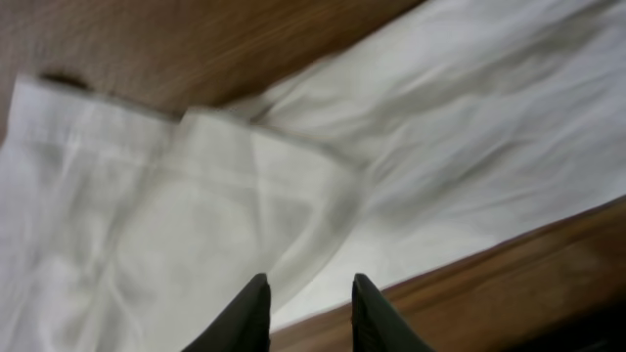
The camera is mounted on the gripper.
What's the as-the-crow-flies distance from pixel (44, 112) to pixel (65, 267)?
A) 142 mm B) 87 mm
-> B)
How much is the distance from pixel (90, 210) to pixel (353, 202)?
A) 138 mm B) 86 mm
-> A)
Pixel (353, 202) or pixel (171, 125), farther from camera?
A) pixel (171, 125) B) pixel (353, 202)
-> B)
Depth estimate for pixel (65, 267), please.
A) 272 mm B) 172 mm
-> B)
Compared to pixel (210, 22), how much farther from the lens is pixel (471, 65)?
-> 22 mm
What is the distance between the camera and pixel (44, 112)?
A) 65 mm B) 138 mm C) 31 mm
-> B)
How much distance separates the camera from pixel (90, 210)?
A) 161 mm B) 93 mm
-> A)
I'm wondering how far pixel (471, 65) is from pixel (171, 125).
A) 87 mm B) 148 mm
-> B)
